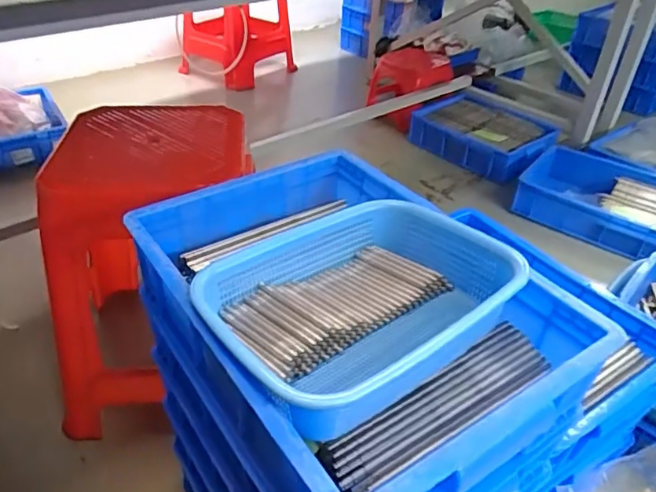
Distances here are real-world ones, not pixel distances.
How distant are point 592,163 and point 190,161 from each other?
4.421 ft

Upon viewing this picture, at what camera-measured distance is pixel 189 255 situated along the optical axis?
0.62 m

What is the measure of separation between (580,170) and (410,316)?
1.34 m

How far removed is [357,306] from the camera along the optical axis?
55.6cm

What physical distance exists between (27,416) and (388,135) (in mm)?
1346

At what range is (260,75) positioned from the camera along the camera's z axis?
8.230 ft

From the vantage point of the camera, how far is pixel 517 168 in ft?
5.49

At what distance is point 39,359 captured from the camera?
1.09 metres

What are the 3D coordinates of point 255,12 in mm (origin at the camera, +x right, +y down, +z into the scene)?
(-317, -1017, 2338)

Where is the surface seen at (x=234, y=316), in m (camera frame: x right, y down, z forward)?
(-0.088, 0.066, 0.504)

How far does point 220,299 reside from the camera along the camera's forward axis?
0.51 metres

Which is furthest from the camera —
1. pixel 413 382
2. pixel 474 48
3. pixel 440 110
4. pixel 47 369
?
pixel 474 48

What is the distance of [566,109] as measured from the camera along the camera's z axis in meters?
2.04

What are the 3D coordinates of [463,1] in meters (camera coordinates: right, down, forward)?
(0.611, -1.105, 2.474)

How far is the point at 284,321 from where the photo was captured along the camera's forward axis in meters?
0.51

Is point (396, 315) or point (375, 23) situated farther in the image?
point (375, 23)

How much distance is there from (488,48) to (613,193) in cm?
104.8

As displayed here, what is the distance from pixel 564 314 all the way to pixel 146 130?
0.65m

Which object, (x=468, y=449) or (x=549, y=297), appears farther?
(x=549, y=297)

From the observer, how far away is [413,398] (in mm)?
481

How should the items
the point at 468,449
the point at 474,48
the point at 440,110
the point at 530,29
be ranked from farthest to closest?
the point at 530,29 > the point at 474,48 > the point at 440,110 > the point at 468,449

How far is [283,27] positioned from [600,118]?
4.447 feet

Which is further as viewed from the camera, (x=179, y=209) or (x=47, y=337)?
(x=47, y=337)
